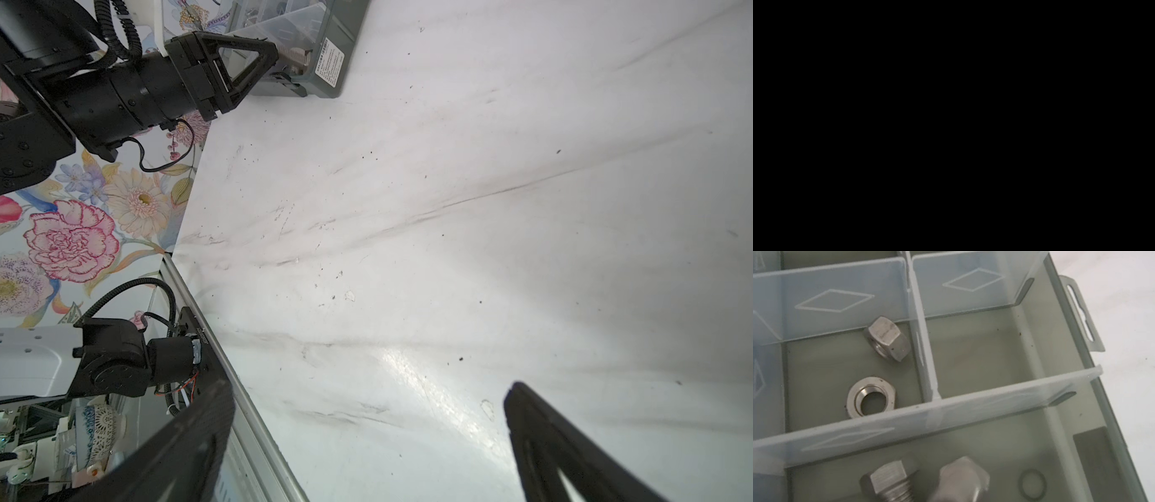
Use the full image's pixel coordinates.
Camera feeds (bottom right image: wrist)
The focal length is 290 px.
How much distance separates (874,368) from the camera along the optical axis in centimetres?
17.0

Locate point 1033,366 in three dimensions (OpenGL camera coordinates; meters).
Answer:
(0.049, 0.006, -0.179)

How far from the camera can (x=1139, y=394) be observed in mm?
185

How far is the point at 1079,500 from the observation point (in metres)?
0.158

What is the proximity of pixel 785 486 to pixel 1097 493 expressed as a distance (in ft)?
0.493

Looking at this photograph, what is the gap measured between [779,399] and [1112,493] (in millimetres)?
166

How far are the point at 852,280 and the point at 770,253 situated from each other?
0.072m

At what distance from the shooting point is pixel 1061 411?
16.3 cm

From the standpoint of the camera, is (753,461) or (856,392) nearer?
(753,461)

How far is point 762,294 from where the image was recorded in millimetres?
127

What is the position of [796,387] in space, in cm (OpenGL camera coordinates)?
(-8.5, -0.5, -16.2)

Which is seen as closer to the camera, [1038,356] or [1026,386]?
[1026,386]

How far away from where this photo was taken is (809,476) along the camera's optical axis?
5.88 inches

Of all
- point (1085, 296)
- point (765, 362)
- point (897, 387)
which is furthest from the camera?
point (1085, 296)

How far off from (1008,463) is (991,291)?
9.2 cm

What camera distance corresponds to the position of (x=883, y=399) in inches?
6.32

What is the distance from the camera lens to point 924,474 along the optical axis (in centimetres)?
15.5
